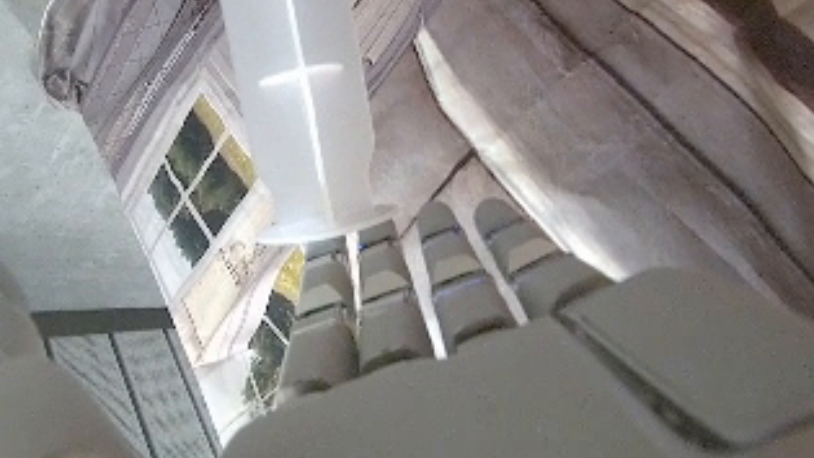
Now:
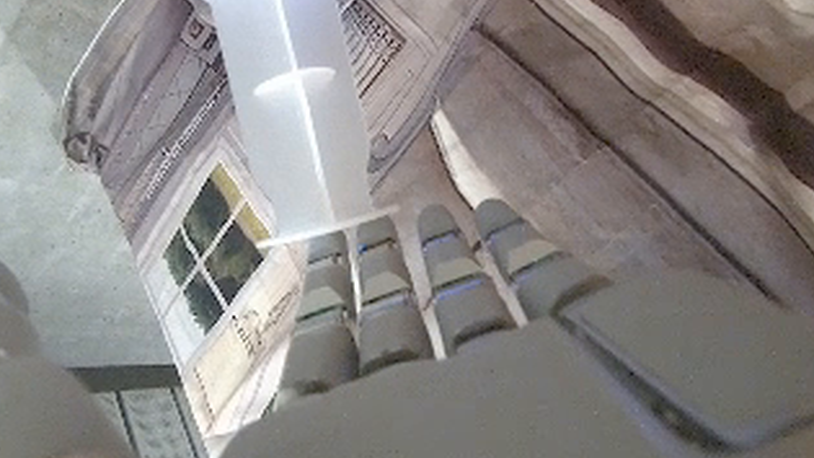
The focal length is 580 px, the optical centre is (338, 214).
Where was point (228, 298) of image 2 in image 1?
[214, 231]
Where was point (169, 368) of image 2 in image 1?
[160, 310]
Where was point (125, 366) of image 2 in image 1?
[117, 309]
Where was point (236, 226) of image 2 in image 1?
[220, 159]
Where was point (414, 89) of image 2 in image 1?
[399, 10]
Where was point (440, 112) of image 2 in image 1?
[424, 30]
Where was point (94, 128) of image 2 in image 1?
[73, 63]
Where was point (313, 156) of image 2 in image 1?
moved
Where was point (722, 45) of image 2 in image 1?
out of view
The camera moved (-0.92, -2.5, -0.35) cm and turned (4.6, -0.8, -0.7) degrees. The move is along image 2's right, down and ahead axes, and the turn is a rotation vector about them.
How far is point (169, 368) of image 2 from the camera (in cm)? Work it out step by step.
Same point in image 1: (160, 310)
Lens distortion: small, but non-square pixels can throw off triangulation
Depth ≈ 196.3 cm
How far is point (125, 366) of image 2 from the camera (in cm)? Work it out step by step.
Same point in image 1: (117, 309)
Lens distortion: small, but non-square pixels can throw off triangulation
Depth ≈ 185.6 cm
